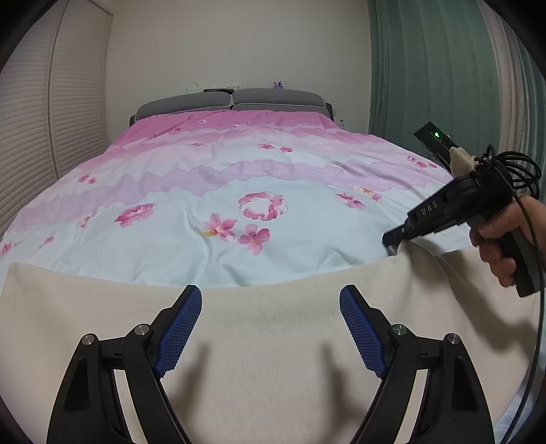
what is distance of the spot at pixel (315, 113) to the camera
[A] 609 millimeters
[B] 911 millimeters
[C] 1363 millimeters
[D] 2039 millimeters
C
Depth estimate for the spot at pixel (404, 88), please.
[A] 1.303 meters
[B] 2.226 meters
A
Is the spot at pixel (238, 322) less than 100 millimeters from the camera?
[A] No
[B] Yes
A
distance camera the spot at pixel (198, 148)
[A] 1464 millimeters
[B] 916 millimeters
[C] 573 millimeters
C
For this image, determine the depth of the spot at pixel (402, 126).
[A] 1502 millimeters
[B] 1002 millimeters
A
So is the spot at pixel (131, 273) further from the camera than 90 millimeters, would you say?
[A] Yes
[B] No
A
